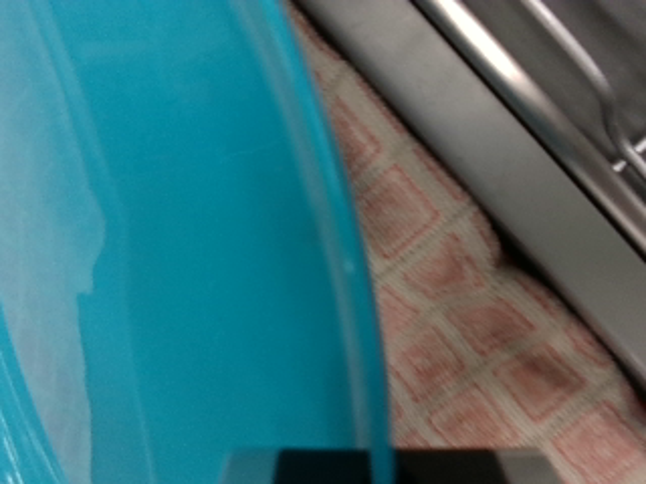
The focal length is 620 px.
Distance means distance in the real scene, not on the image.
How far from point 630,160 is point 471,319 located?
0.271 ft

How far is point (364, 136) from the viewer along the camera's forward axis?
0.488 ft

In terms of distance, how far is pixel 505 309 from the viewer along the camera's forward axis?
161 millimetres

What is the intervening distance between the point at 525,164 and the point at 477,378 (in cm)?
6.6

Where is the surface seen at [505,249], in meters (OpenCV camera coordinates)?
(0.043, 0.002, 0.155)

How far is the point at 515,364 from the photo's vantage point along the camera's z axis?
0.165m

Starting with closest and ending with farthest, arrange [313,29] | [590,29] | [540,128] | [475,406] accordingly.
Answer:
[540,128], [313,29], [475,406], [590,29]

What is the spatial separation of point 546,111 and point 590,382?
7.5 centimetres

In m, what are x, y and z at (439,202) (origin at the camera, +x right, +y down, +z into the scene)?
(0.025, -0.009, 0.148)

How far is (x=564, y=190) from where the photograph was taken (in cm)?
12.8

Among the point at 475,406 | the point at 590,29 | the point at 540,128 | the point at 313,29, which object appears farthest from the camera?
the point at 590,29

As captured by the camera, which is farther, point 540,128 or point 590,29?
point 590,29

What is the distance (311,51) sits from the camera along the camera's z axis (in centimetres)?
14.6

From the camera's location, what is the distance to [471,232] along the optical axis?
150 mm

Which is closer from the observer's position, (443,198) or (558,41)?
(443,198)

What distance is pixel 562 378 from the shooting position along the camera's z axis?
0.162 m

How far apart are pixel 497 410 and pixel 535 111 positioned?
81mm

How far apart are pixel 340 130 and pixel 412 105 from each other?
25mm

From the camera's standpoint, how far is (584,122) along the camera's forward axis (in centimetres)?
20.7

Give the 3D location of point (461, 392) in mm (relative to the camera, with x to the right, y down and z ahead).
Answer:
(35, 41, 168)

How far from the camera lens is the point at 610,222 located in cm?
12.9

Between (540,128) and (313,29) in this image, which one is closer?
(540,128)

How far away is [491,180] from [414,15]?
0.038 m
